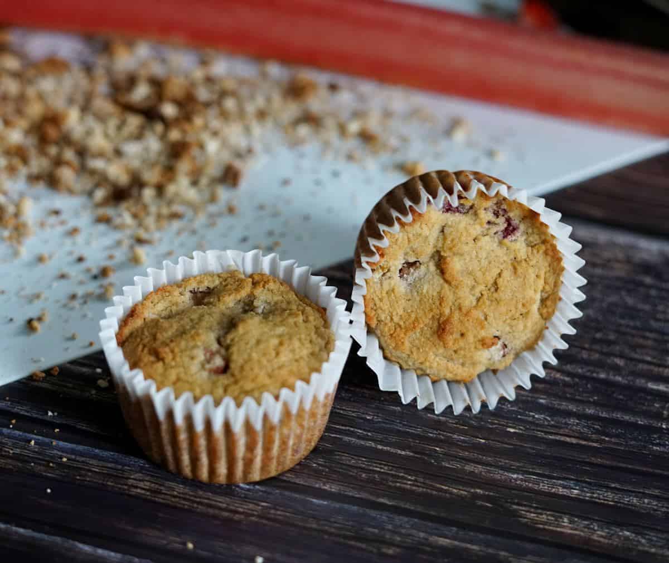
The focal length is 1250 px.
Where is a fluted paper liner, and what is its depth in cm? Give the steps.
Position in the image: (226, 421)
Edge pixels: (150, 457), (334, 288)
Span in the image = sqrt((334 - 150)**2 + (457 - 288)**2) = 250 px
True span ~ 6.8 cm
Distance = focal length * true span / span in the image = 1250 * 6.8 / 250 = 34.0 cm
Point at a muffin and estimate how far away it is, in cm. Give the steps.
Position in the image: (226, 362)
Edge pixels: (114, 381), (348, 345)
Span in the image = sqrt((348 - 114)**2 + (381 - 345)**2) = 237 px
True span ~ 6.5 cm
Distance = focal length * true span / span in the image = 1250 * 6.5 / 237 = 34.3 cm
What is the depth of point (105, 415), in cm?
36.4
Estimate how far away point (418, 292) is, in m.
0.366
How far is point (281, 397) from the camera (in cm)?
33.0
